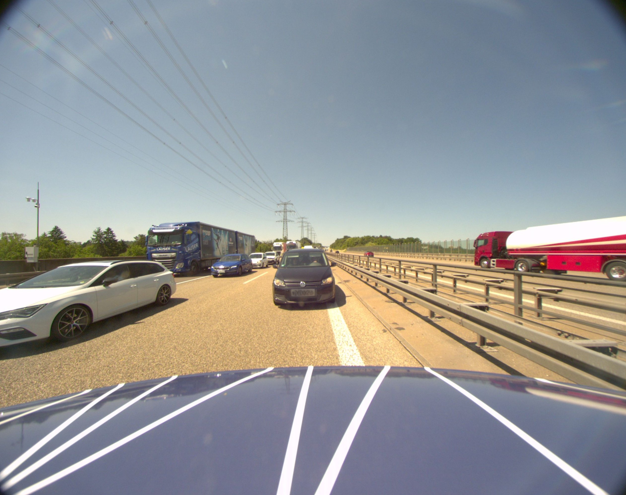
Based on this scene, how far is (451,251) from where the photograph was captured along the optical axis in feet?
129

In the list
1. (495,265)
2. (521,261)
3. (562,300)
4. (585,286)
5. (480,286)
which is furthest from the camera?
(495,265)

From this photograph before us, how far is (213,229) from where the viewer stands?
19.3 metres

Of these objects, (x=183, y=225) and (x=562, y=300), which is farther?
(x=183, y=225)

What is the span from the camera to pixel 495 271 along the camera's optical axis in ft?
63.5

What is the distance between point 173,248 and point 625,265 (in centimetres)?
2445

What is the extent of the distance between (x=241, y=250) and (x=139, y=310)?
21030mm

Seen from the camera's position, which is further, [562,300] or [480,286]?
[480,286]

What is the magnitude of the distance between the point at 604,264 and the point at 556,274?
254 centimetres

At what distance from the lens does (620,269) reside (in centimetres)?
1125

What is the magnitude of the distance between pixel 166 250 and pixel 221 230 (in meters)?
6.60

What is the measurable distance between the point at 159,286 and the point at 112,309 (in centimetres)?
166

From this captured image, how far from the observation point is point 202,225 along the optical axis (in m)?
17.3

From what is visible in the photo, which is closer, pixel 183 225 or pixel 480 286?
pixel 480 286

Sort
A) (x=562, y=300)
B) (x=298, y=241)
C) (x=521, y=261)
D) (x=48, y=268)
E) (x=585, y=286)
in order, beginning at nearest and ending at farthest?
(x=562, y=300) → (x=585, y=286) → (x=48, y=268) → (x=521, y=261) → (x=298, y=241)

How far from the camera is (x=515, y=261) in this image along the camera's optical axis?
16971 mm

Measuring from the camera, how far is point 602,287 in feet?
36.6

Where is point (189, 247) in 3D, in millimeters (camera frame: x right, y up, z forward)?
(-8557, -39, 15585)

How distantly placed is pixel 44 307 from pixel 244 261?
11581mm

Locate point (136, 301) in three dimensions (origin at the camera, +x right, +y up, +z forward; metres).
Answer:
(-4.50, -1.36, 5.66)

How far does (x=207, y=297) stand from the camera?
862 cm

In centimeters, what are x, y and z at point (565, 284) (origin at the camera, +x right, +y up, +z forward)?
(1305, -193, 1182)

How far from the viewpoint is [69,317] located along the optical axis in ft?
13.4
